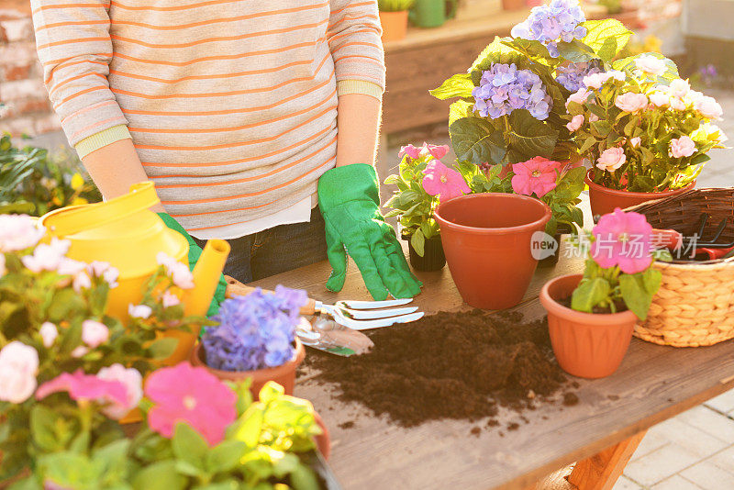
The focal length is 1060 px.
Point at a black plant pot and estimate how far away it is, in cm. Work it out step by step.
Location: (428, 255)
Edge pixels: (403, 239), (445, 261)
Size in pixels = √((445 - 403)² + (261 - 239)²) = 47 px
Physical size ≈ 7.1 cm
Depth = focal length · physical size / size in pixels = 1060 · 7.1 / 47 = 160.1 cm
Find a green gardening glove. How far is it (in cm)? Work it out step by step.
Location: (361, 233)
Edge pixels: (334, 168), (394, 296)
Size in pixels = √((394 - 334)² + (296 - 168)²) = 141 px
Physical size ≈ 20.7 cm
Depth = focal length · physical size / size in pixels = 1060 · 20.7 / 141 = 155.6 cm
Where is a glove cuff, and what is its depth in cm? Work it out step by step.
Location: (348, 185)
Edge pixels: (318, 192), (376, 179)
Size in pixels = √((376 - 318)² + (192 - 179)²) = 59 px
Physical size ≈ 9.0 cm
Depth = focal length · physical size / size in pixels = 1060 · 9.0 / 59 = 161.7 cm
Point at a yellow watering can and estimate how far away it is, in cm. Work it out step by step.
Location: (138, 251)
Edge pixels: (64, 207), (209, 303)
Size in pixels = √((209 - 64)² + (303 - 207)²) = 174 px
Physical size ≈ 20.1 cm
Depth = focal length · physical size / size in pixels = 1060 · 20.1 / 174 = 122.4 cm
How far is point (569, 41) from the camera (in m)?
1.613
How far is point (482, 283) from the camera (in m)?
1.444
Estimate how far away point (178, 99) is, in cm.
151.9
